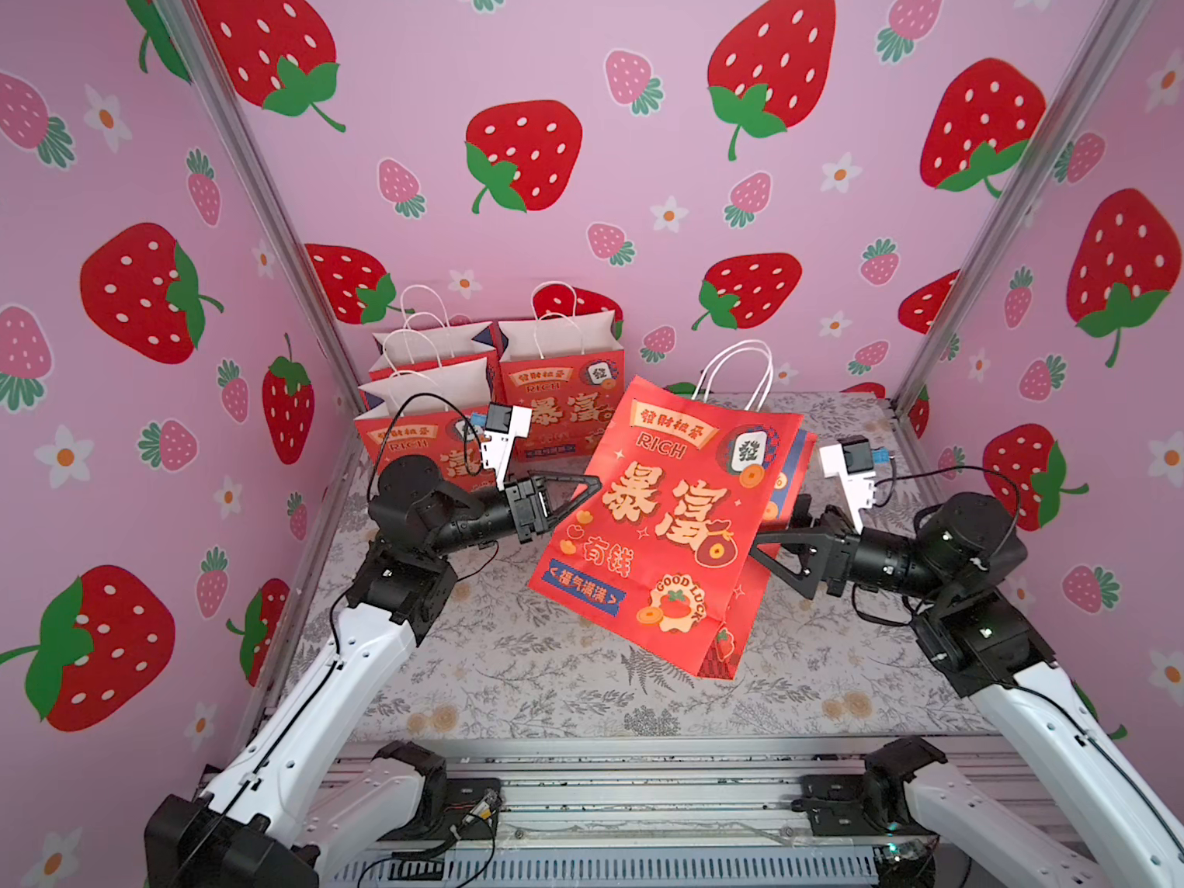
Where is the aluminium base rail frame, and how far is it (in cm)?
(676, 813), 76.5 cm
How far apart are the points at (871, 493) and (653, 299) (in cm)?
65.4
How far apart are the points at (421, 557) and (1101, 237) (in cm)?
97.3
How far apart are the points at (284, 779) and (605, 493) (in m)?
0.374
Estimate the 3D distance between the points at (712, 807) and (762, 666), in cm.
21.4
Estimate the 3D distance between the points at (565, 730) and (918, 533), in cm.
56.2
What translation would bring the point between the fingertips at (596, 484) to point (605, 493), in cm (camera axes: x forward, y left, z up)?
-0.1, -0.9, -0.9
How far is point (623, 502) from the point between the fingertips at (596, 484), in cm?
3.9
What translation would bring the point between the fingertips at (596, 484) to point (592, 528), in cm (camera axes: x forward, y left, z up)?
-1.7, 0.4, -4.6
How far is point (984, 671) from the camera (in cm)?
47.5
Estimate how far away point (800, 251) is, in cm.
102.9
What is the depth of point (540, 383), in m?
0.980
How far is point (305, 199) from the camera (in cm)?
92.4
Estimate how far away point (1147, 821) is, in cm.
41.1
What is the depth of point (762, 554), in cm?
53.3
